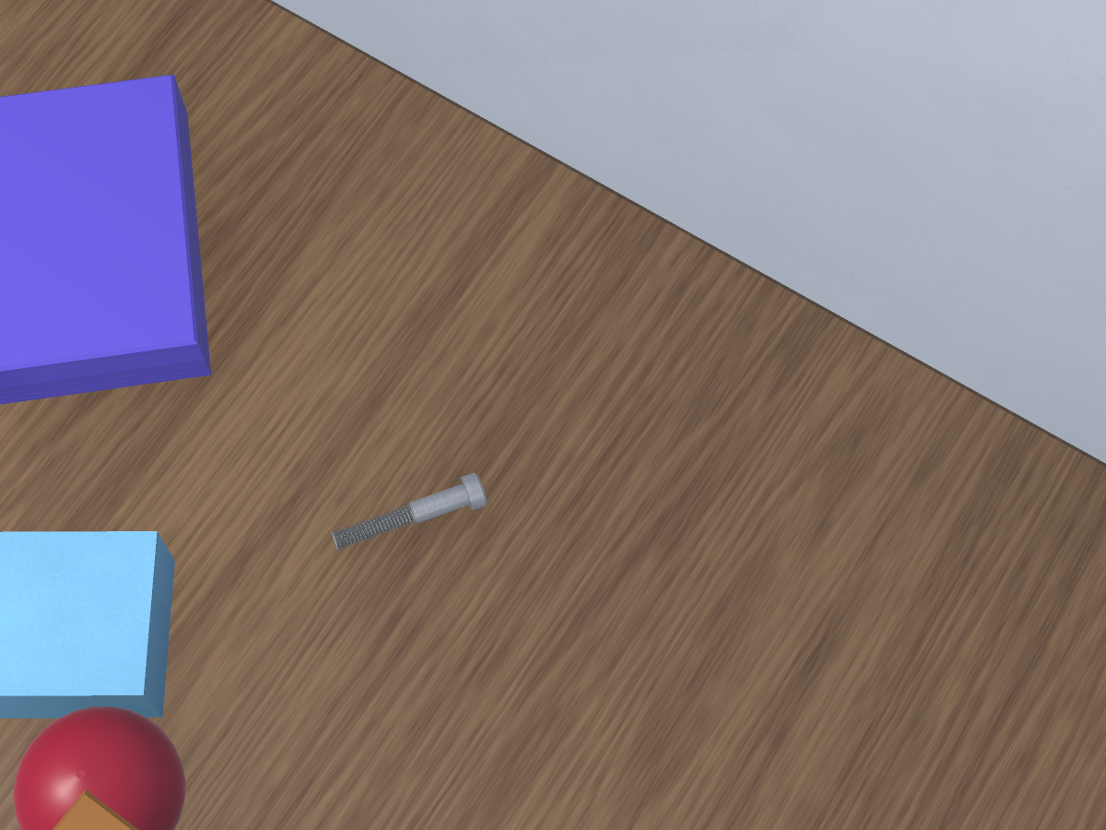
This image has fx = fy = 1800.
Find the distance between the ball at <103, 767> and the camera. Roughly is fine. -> 0.41 m
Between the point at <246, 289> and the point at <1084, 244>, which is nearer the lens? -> the point at <246, 289>
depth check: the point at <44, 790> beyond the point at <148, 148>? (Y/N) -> N
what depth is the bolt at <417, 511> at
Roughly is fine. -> 0.47 m
